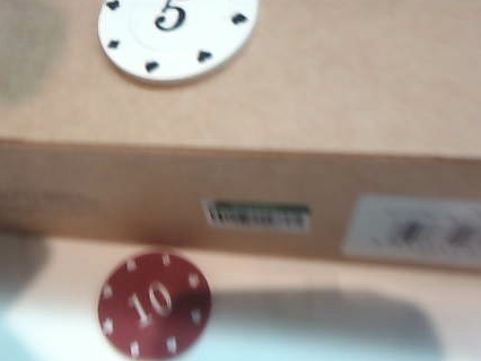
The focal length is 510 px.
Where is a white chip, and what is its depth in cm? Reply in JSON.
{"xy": [169, 28], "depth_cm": 12.1}
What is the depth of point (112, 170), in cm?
12.9
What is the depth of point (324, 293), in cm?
16.3
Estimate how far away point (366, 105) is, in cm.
10.7
